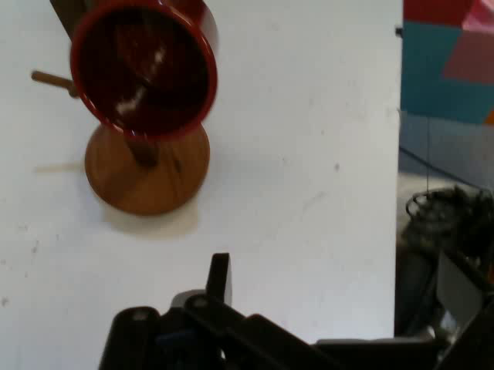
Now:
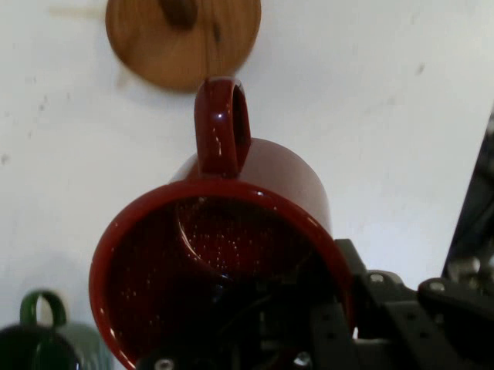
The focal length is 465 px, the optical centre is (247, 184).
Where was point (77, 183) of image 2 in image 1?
[74, 308]
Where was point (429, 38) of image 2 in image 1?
[340, 145]
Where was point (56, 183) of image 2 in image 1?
[55, 311]
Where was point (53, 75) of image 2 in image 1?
[43, 220]
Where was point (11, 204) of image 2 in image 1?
[15, 338]
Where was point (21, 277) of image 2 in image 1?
out of view
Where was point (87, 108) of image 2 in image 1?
[76, 242]
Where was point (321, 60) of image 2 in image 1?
[263, 173]
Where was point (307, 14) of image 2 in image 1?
[245, 141]
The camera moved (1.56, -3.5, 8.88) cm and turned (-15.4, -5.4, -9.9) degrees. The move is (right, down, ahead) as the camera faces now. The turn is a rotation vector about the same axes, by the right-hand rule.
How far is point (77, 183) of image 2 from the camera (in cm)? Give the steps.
Match in image 1: (74, 308)
Lens distortion: small
Without the rotation = (74, 308) rotated by (15.4, 5.4, 9.9) degrees = (119, 153)
Parallax in x = 119 - 77 = 42 px
Pixels from centre = 119 - 247 = -128 px
Depth = (focal length * move right - pixels from centre * move ahead) / parallax = (465 * 1.56 - (-128) * 8.88) / 42 = (725.4 - (-1136.64)) / 42 = 1862.04 / 42 = 44.3 cm
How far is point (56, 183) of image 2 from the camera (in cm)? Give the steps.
Match in image 1: (55, 311)
Lens distortion: small
Without the rotation = (55, 311) rotated by (15.4, 5.4, 9.9) degrees = (102, 153)
Parallax in x = 102 - 56 = 46 px
Pixels from centre = 102 - 247 = -145 px
Depth = (focal length * move right - pixels from centre * move ahead) / parallax = (465 * 1.56 - (-145) * 8.88) / 46 = (725.4 - (-1287.6)) / 46 = 2013 / 46 = 43.8 cm
